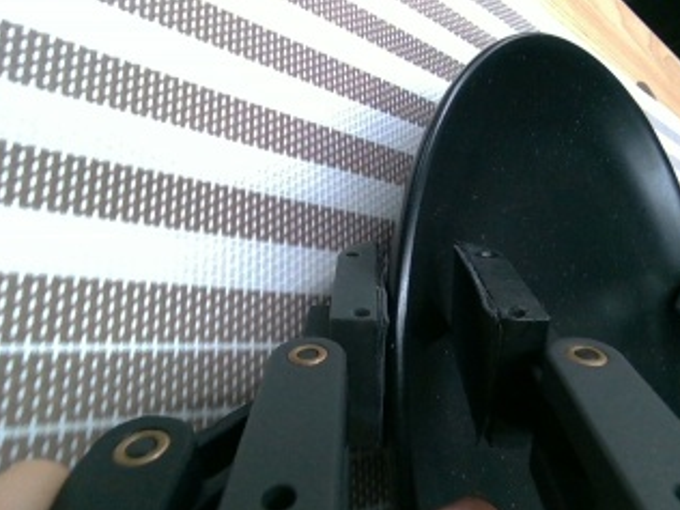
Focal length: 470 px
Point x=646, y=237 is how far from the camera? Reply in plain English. From where the picture was taken, point x=646, y=237 is about 19.5 cm away.
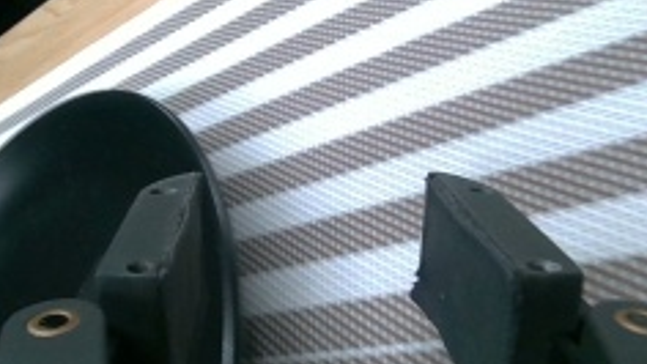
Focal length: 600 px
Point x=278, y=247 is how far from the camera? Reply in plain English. From where the picture was taken, point x=278, y=247 is about 16.0 cm away.
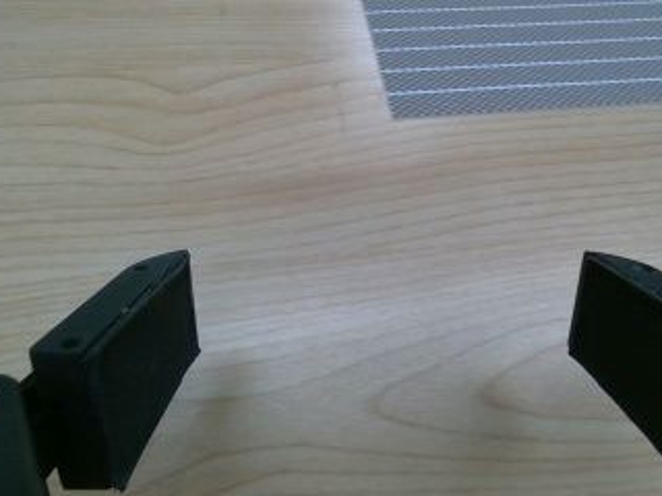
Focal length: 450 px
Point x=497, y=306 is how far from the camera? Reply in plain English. From where the picture was taken, point x=497, y=306 is about 12.6 cm away.
